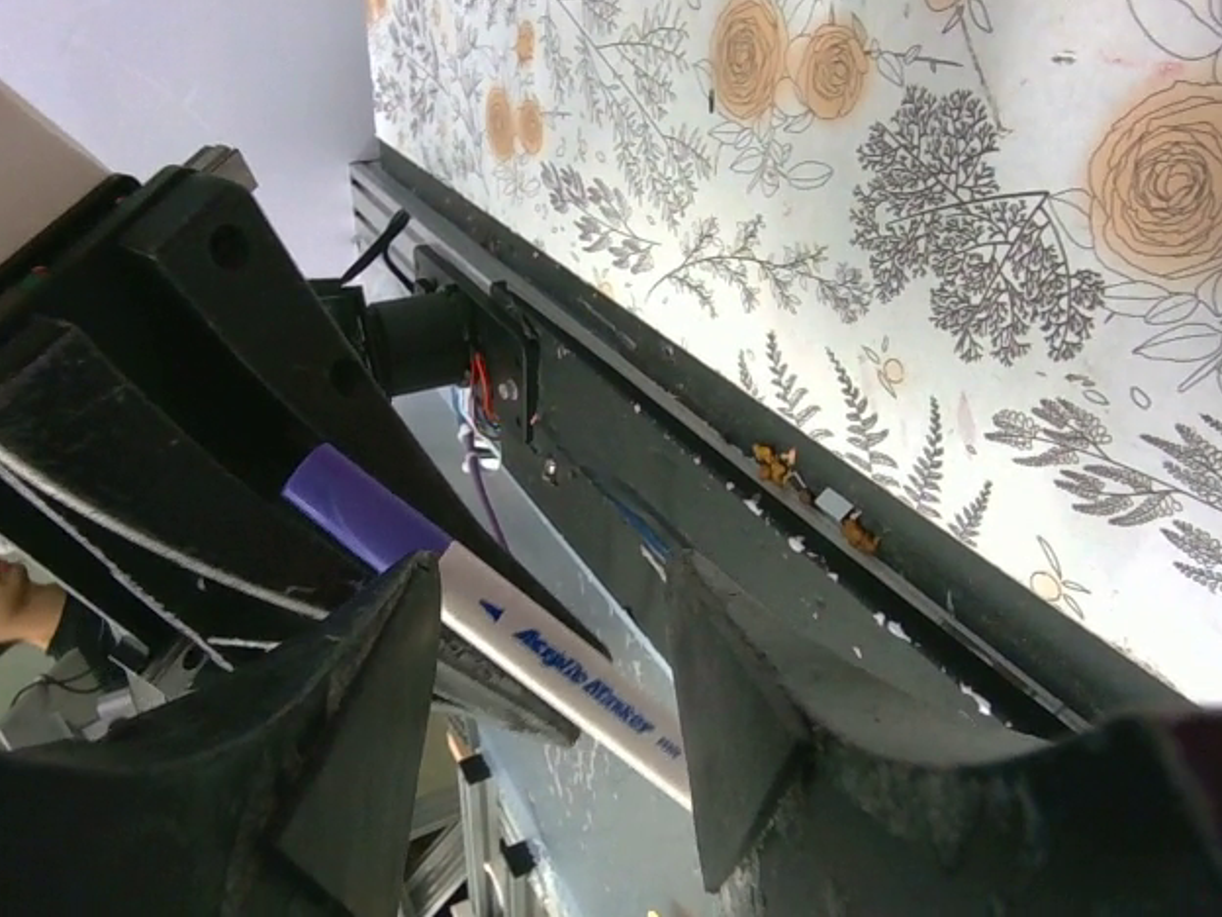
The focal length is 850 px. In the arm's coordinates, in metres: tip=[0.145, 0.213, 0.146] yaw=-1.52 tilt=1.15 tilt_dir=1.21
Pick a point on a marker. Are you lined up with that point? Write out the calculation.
Marker: pixel (331, 490)
Going straight down, the gripper lands at: (1082, 405)
Error right in the picture ≈ -0.023 m
Error up in the picture ≈ 0.010 m (as if seen from straight overhead; perspective puts the point's pixel below the landing spot)
Picture right, in the arm's axes = (cos(yaw), sin(yaw)) = (cos(-1.52), sin(-1.52)) = (0.051, -0.999)
Picture up, in the arm's axes = (-sin(yaw), cos(yaw)) = (0.999, 0.051)
Move = error right × picture right + error up × picture up = -0.023 × (0.051, -0.999) + 0.010 × (0.999, 0.051) = (0.009, 0.023) m
Goal = tip + move = (0.145, 0.213) + (0.009, 0.023) = (0.154, 0.236) m
Length of the move = √(0.009² + 0.023²) = 0.025 m
Lined up (within 0.02 m)? 0.025 ≥ 0.02, so no
